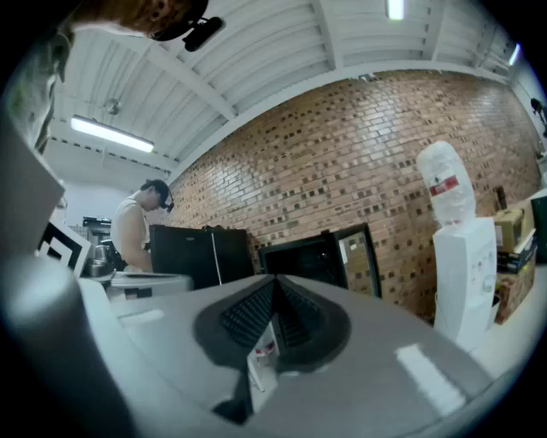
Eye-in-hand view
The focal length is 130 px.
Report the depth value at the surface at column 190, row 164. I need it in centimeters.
170.5
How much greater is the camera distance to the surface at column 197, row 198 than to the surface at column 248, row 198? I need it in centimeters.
35.1
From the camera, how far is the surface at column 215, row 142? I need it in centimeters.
148.1
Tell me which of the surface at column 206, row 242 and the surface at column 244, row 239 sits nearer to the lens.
surface at column 206, row 242
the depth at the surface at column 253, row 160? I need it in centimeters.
117.6
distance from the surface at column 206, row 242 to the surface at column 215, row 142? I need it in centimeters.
140.6
